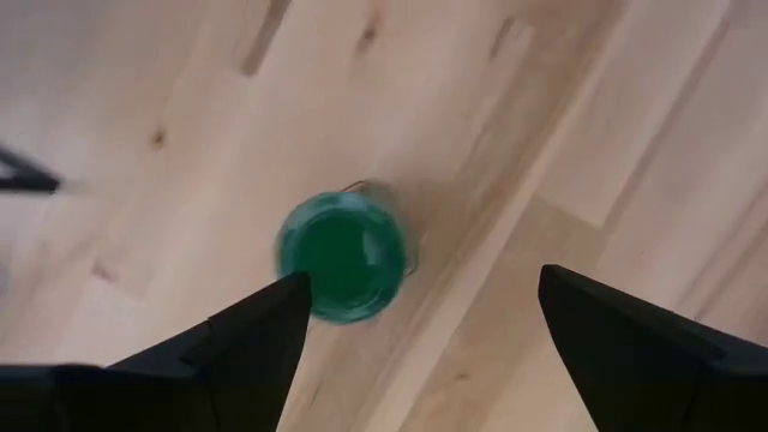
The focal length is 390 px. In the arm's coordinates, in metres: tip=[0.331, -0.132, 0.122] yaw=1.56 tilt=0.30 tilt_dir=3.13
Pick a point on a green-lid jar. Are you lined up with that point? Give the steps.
Green-lid jar: at (345, 255)
Going straight down, the gripper lands at: (405, 241)
Offset right in the picture ≈ -0.023 m
Offset up in the picture ≈ 0.008 m (as if seen from straight overhead; perspective puts the point's pixel below the landing spot)
Picture right, in the arm's axes = (cos(yaw), sin(yaw)) = (cos(1.56), sin(1.56)) = (0.011, 1.000)
Picture up, in the arm's axes = (-sin(yaw), cos(yaw)) = (-1.000, 0.011)
Move = offset right × picture right + offset up × picture up = -0.023 × (0.011, 1.000) + 0.008 × (-1.000, 0.011) = (-0.008, -0.023) m
Target = tip + move = (0.331, -0.132) + (-0.008, -0.023) = (0.323, -0.155) m
Distance to move = √((-0.008)² + (-0.023)²) = 0.024 m
Lined up (within 0.02 m)? 0.024 ≥ 0.02, so no
